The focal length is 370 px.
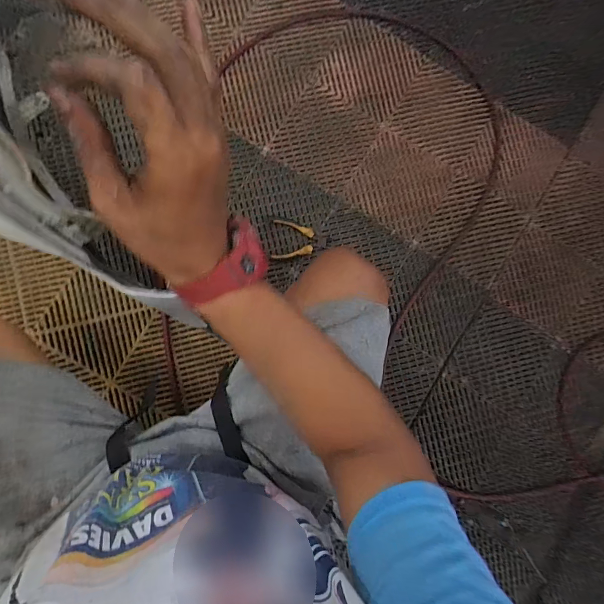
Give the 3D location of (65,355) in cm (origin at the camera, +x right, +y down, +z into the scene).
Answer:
(-49.6, 11.3, 78.0)

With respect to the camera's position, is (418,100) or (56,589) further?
(418,100)

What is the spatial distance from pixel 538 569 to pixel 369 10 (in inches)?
52.86

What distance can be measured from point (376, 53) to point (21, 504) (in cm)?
104.5

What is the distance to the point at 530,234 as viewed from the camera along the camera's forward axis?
86.8cm

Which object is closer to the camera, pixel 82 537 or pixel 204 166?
pixel 204 166

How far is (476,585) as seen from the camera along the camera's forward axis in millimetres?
242

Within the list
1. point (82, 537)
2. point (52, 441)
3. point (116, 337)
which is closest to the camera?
point (82, 537)

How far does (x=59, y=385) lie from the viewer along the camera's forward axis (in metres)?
0.488

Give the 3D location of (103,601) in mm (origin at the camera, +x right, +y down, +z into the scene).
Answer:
(-142, 214, 266)

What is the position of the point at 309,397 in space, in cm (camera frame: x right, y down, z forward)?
(0.7, 8.3, 32.4)

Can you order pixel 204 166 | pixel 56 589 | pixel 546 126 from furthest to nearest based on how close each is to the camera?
pixel 546 126 → pixel 56 589 → pixel 204 166

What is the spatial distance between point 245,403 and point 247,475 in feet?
0.289

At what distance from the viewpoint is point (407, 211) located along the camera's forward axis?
840 mm

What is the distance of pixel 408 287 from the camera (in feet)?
2.746

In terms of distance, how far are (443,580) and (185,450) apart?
0.989 feet

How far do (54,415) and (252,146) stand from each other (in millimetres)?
650

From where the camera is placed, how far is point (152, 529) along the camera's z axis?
339 mm

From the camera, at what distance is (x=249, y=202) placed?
82.6 cm

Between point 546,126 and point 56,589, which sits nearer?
point 56,589

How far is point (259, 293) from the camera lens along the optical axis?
29.2 cm

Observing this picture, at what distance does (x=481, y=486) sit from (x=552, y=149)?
840 mm

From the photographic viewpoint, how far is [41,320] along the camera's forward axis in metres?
0.782
